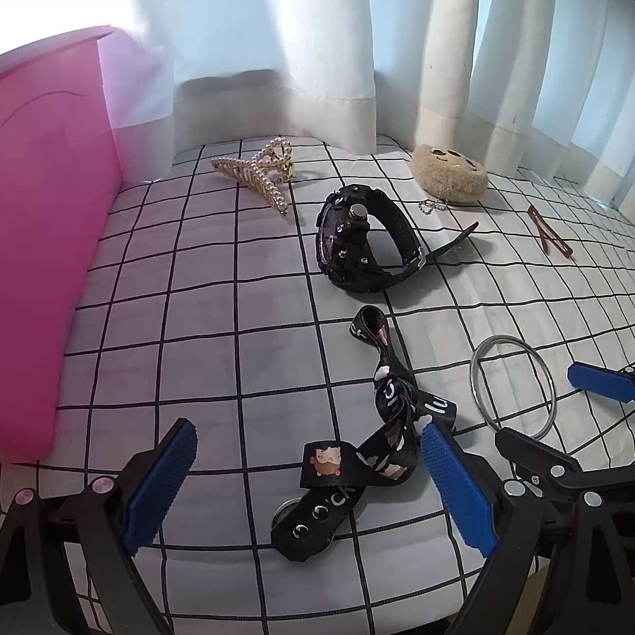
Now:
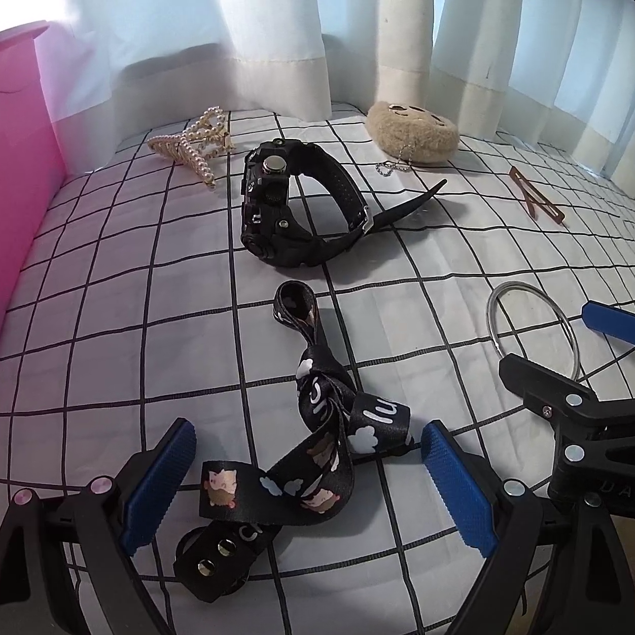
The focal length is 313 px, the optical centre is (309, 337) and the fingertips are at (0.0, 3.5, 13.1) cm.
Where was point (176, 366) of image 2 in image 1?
[270, 369]
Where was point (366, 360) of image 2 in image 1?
[420, 368]
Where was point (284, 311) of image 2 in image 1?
[365, 329]
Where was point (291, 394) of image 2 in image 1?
[367, 392]
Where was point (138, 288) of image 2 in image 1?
[225, 300]
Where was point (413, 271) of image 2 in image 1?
[452, 300]
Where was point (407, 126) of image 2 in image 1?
[446, 171]
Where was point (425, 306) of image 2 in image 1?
[461, 329]
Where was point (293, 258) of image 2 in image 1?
[366, 286]
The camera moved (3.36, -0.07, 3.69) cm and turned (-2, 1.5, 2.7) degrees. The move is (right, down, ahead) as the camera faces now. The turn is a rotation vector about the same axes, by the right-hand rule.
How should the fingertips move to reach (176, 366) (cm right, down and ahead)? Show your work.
Same point in image 1: (270, 369)
Lens distortion: too large to triangulate
Depth by eye ≈ 12.8 cm
Right of the camera ≈ -5.8 cm
Down from the camera ≈ 1.3 cm
From the fingertips = (right, down, depth) − fingertips = (-5.8, 1.3, 12.8) − (0.0, 3.5, 13.1) = (-5.8, -2.2, -0.3) cm
Between the fingers? no
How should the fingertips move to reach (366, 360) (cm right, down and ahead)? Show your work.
Same point in image 1: (420, 368)
Lens distortion: too large to triangulate
Depth by eye ≈ 13.0 cm
Right of the camera = (x − centre x) × depth / focal length = (366 − 309) × 13.0 / 313 = 2.4 cm
Down from the camera = (y − centre y) × depth / focal length = (360 − 337) × 13.0 / 313 = 1.0 cm
From the fingertips = (right, down, depth) − fingertips = (2.4, 1.0, 13.0) − (0.0, 3.5, 13.1) = (2.4, -2.5, -0.1) cm
Between the fingers? no
